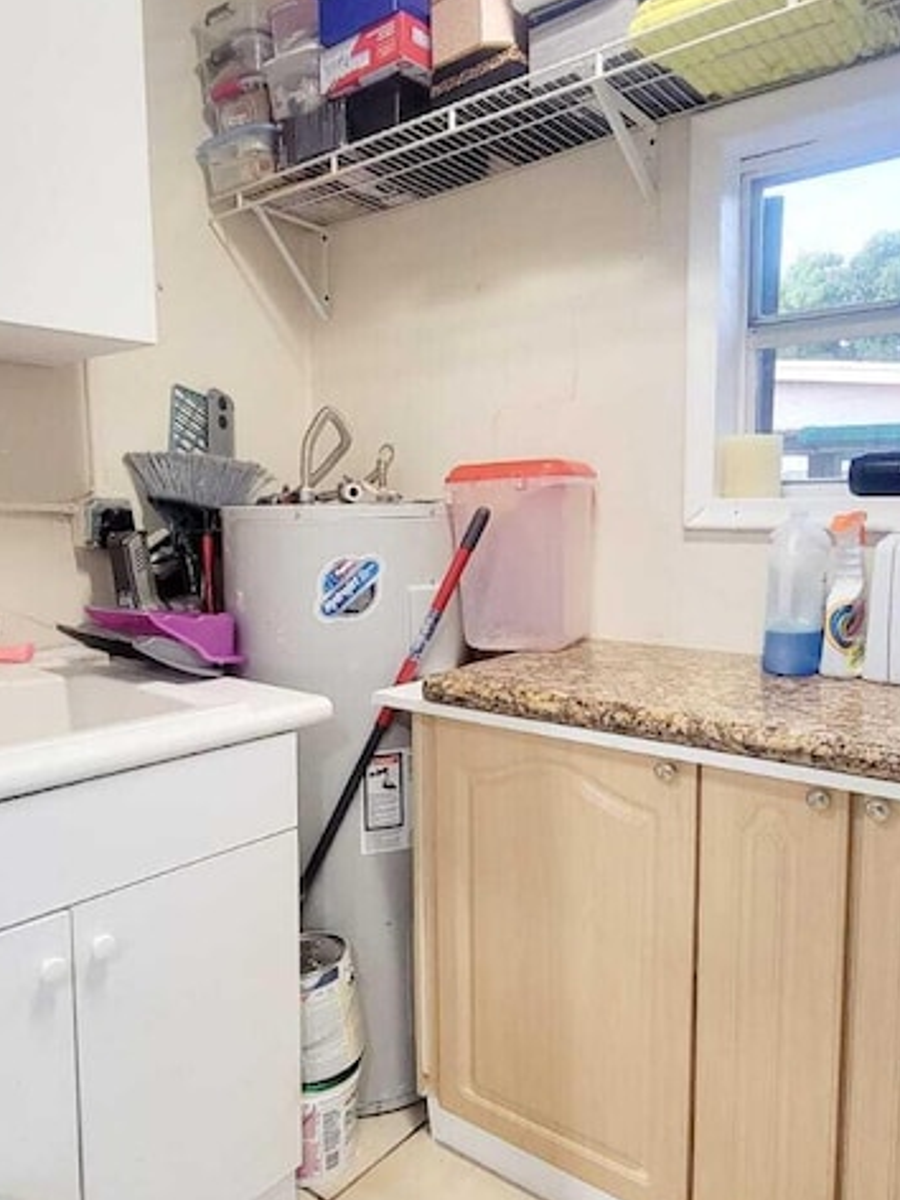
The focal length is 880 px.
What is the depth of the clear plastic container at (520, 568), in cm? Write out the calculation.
Edges: (521, 458), (520, 654)
Physical span ≈ 39.0 cm
Span in the image = √((521 − 520)² + (654 − 458)²) = 196 px
Depth = focal length × physical span ÷ span in the image = 880 × 39.0 ÷ 196 = 175.1 cm
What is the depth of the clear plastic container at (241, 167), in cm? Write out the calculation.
Edges: (196, 156), (277, 156)
Physical span ≈ 16.7 cm
Span in the image = 277 − 196 = 81 px
Depth = focal length × physical span ÷ span in the image = 880 × 16.7 ÷ 81 = 181.4 cm
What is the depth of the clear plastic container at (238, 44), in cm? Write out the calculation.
Edges: (228, 2), (228, 78)
Physical span ≈ 15.8 cm
Span in the image = 78 − 2 = 76 px
Depth = focal length × physical span ÷ span in the image = 880 × 15.8 ÷ 76 = 182.9 cm
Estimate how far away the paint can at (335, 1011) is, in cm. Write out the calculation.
Edges: (327, 933), (327, 1087)
Physical span ≈ 26.5 cm
Span in the image = 1087 − 933 = 154 px
Depth = focal length × physical span ÷ span in the image = 880 × 26.5 ÷ 154 = 151.4 cm
